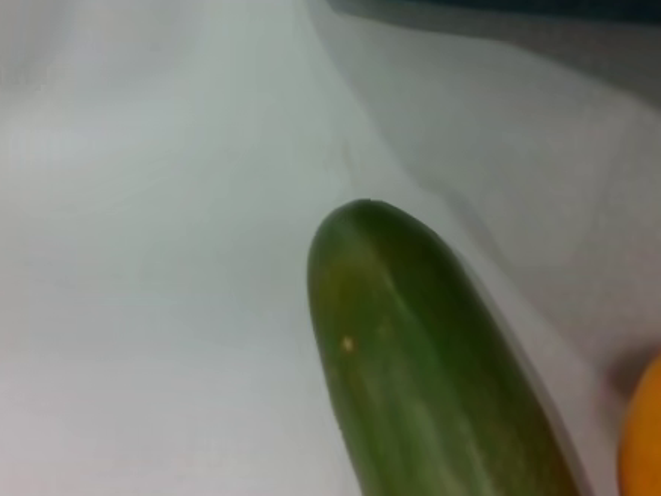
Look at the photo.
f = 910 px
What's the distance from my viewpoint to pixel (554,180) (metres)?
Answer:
approx. 0.264 metres
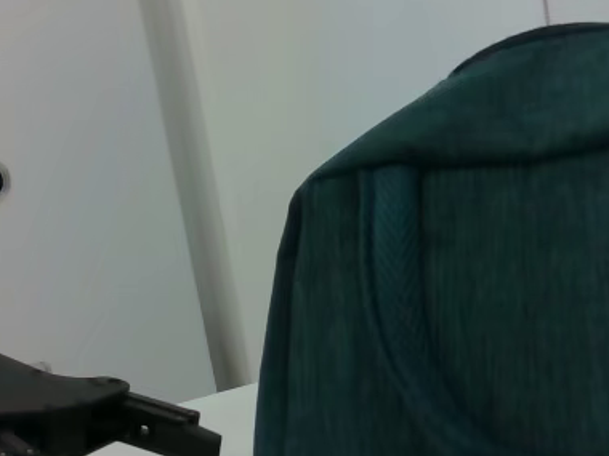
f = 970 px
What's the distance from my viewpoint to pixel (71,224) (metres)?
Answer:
approx. 1.440 metres
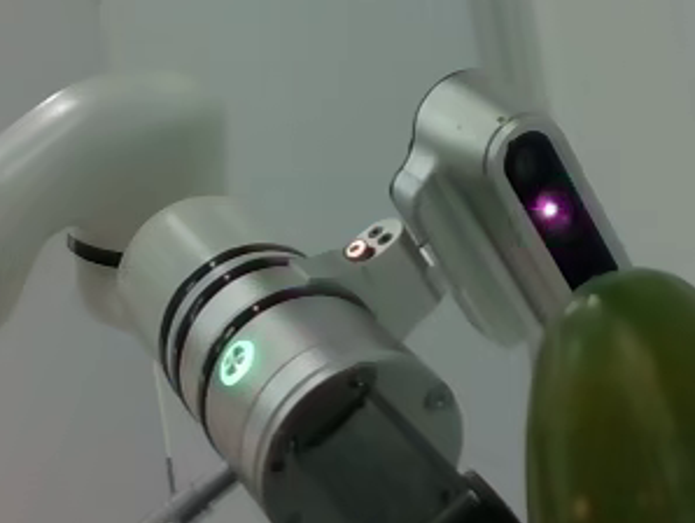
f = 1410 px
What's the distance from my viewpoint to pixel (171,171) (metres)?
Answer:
approx. 0.463 metres
